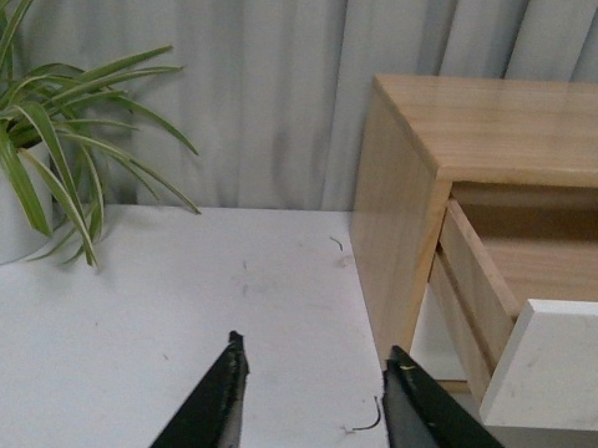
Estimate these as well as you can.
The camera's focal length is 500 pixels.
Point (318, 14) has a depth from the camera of 572 mm.
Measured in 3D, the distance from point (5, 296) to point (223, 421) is 523 mm.
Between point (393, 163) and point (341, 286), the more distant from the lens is point (341, 286).
